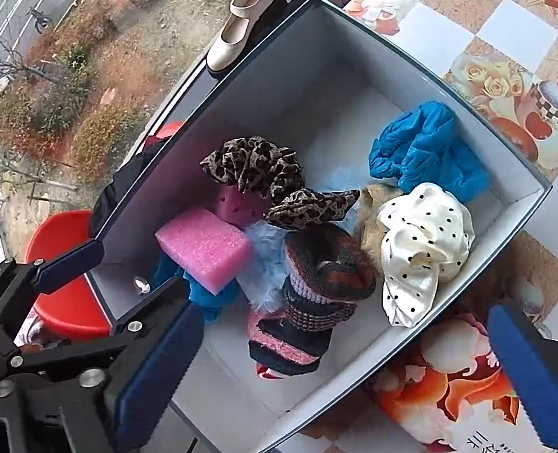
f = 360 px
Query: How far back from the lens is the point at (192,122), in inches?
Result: 9.5
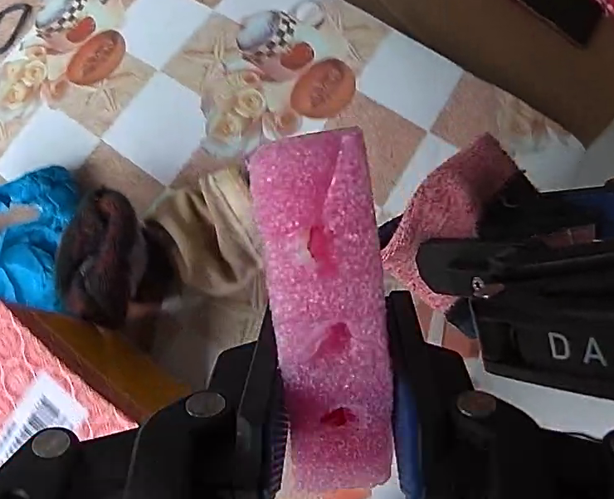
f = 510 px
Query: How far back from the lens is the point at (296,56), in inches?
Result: 13.8
